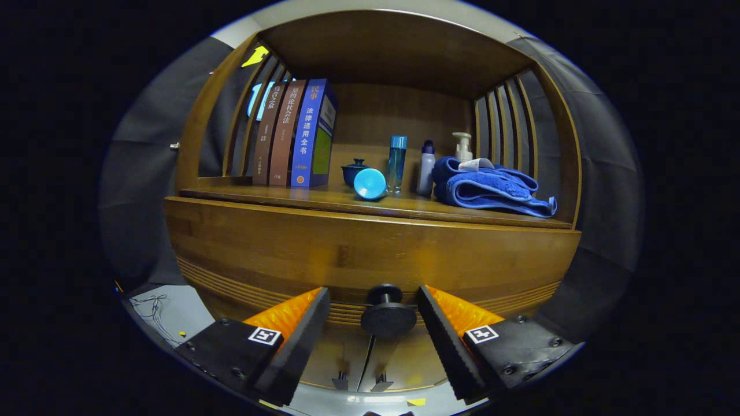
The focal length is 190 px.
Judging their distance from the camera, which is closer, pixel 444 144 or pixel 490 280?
pixel 490 280

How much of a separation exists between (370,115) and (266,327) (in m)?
0.53

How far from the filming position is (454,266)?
14.7 centimetres

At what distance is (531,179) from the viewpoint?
0.21 meters

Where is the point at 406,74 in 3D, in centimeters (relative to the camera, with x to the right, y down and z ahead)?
(8.2, -41.6, 35.0)

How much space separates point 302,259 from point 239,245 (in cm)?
6.5

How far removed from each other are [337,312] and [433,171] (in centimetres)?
27.4

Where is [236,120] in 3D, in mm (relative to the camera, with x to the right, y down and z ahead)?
(-231, -183, 213)

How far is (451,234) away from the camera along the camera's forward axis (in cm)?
14.1

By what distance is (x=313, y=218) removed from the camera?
0.444ft

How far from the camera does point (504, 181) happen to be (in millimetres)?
201

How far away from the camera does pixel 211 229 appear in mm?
135

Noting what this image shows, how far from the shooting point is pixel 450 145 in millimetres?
463

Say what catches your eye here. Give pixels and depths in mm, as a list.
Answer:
- round black drawer knob [388,315]: 115 mm
- countertop [324,200]: 162 mm
- folded blue towel [491,188]: 202 mm
- closed brown wooden drawer [370,249]: 141 mm

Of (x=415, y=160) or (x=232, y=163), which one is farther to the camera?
(x=415, y=160)

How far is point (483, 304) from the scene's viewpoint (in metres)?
0.16

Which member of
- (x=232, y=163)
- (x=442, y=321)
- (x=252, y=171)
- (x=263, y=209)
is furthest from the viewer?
(x=252, y=171)

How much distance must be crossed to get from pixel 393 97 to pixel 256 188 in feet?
1.47
